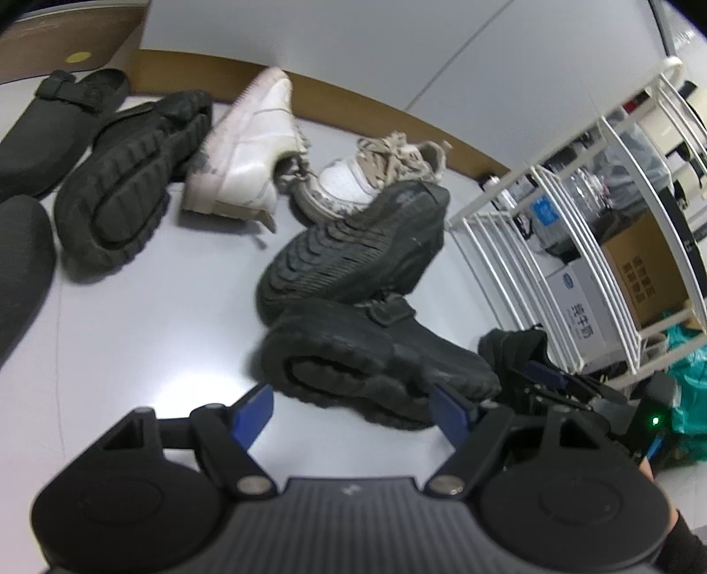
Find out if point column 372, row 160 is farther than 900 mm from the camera no
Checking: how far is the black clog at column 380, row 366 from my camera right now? About 277 mm.
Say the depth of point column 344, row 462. That's 322 mm.
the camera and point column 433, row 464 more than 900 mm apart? no
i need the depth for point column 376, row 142 Roughly 434 mm.
